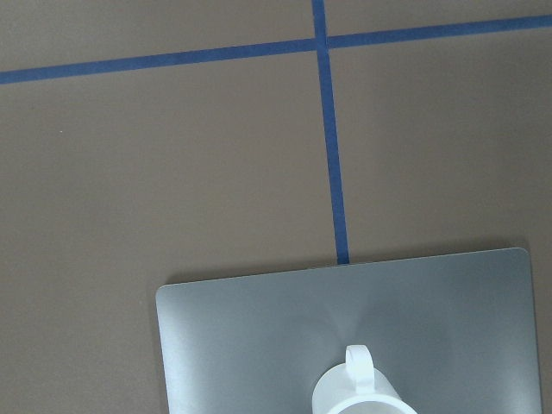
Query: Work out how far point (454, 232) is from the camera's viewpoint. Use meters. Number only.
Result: 0.337
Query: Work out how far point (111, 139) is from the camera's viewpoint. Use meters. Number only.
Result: 0.337
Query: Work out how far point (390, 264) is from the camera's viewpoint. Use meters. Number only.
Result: 0.334
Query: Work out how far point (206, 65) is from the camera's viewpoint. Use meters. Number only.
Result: 0.335
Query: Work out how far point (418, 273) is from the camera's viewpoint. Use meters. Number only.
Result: 0.333
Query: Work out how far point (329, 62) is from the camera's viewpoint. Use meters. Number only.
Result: 0.334
